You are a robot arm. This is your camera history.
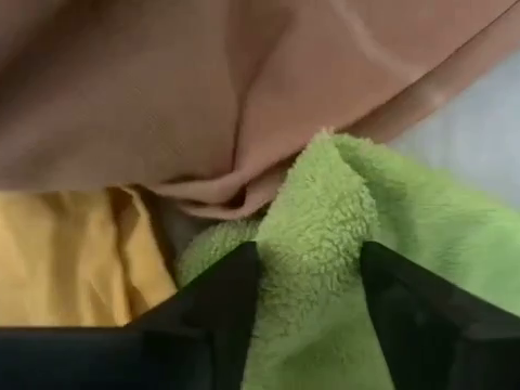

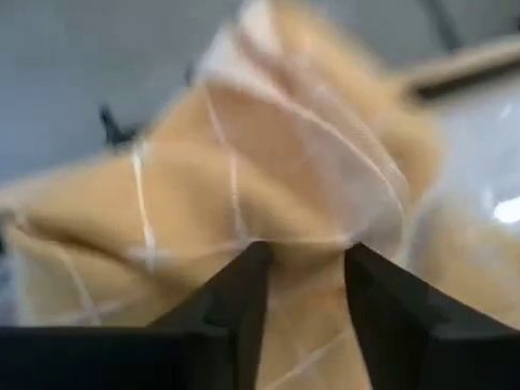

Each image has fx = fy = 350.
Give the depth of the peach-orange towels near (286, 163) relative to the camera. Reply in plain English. The z-distance from the camera to the peach-orange towels near (286, 163) is 119 mm.
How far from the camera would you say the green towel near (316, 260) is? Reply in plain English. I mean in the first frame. The distance between the lens and the green towel near (316, 260) is 93 mm.
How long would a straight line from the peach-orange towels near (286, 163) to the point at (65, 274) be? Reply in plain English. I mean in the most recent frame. Taking depth into account, the peach-orange towels near (286, 163) and the point at (65, 274) are 78 mm apart.
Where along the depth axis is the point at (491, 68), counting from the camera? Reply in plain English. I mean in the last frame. The photo places the point at (491, 68) at a depth of 378 mm.
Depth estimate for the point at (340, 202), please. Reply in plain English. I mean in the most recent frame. The camera is separated from the point at (340, 202) by 117 mm.
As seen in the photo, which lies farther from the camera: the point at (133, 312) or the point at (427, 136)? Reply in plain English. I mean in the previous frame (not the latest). Comparing the point at (133, 312) with the point at (427, 136), the object at greater depth is the point at (427, 136).
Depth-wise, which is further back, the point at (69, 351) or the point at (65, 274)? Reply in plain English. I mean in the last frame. Of the point at (69, 351) and the point at (65, 274), the one sitting further away is the point at (65, 274).
